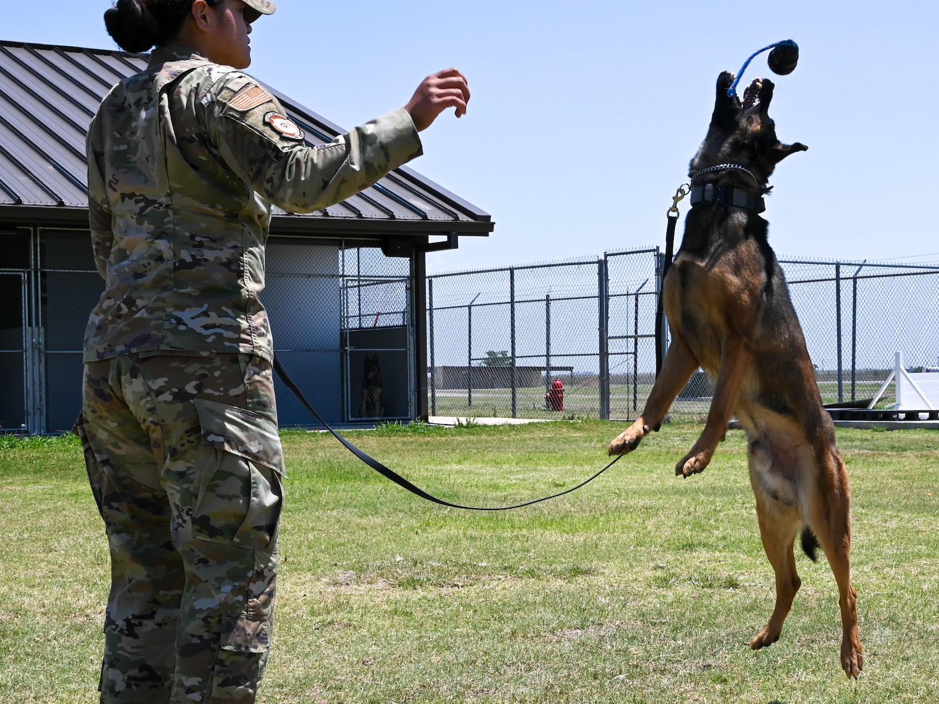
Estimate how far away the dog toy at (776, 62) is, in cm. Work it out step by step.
Edge pixels: (726, 89), (798, 59)
Physical size: about 29.3 cm
Size in pixels = sqrt((798 - 726)^2 + (89 - 59)^2) = 78 px
Focal length: about 1060 px
Distance = focal length * physical size / size in pixels = 1060 * 29.3 / 78 = 398.2 cm
